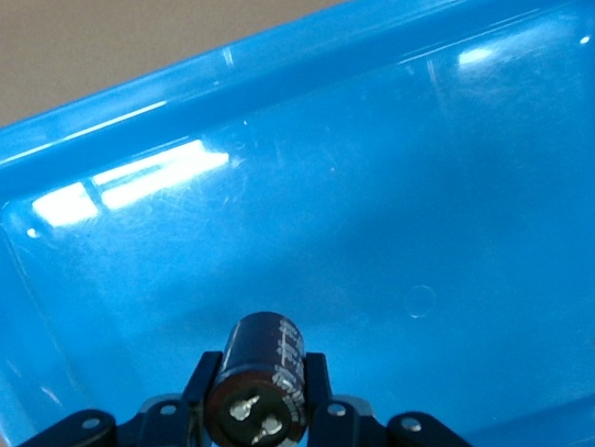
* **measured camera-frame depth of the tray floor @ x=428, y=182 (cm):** 19.5
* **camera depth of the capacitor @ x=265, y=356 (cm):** 12.5
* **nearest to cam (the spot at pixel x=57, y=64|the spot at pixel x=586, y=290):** spot at pixel x=57, y=64
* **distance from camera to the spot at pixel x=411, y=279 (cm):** 20.3
